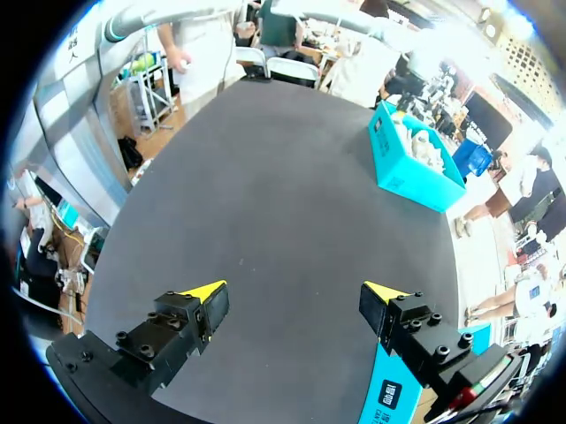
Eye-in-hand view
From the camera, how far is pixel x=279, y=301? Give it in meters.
0.306 meters.
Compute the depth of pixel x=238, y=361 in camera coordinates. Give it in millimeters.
236 millimeters.
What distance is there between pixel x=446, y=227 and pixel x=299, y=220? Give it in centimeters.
53.2 centimeters.
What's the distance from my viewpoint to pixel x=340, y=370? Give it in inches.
10.0 inches.
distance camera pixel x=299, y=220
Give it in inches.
15.6 inches.
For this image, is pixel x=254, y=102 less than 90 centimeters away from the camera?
Yes.
